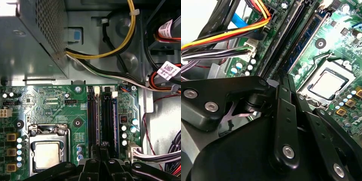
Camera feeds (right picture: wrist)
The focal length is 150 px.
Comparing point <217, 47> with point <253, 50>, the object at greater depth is point <217, 47>.
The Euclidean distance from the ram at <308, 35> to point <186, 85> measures 0.126 m.
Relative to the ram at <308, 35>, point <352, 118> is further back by 0.065 m.
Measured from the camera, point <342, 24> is 0.150 m away.
